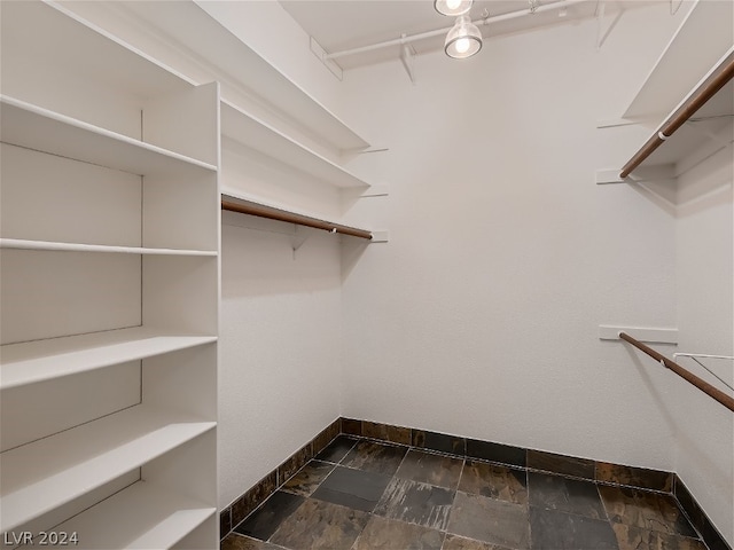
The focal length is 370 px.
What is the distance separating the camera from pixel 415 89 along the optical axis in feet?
8.11

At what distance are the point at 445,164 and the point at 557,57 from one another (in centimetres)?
85

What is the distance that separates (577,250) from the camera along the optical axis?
6.97 feet

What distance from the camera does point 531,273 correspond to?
2215 millimetres

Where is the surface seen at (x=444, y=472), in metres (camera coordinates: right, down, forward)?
(0.44, 1.13, 2.14)

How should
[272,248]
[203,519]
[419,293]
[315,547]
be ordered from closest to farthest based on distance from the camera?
[203,519] → [315,547] → [272,248] → [419,293]

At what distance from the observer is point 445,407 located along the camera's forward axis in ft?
7.88

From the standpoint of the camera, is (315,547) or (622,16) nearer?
(315,547)

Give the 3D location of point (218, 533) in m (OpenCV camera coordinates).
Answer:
(-0.49, 0.86, 1.24)

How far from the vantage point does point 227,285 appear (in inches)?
66.6

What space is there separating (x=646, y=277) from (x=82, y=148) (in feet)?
8.23

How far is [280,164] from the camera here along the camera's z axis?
205 cm

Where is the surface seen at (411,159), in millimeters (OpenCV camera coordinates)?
(293, -764, 2473)

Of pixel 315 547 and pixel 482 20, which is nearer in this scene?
pixel 315 547

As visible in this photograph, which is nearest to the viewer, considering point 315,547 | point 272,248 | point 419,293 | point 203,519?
point 203,519

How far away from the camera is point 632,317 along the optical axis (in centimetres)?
203

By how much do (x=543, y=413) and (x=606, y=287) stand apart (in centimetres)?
81

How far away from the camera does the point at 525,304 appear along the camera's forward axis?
7.30 ft

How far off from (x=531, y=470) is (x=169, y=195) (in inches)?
92.0

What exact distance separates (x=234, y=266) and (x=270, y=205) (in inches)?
12.9

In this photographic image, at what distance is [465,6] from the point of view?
150cm

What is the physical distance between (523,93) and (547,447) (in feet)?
6.87
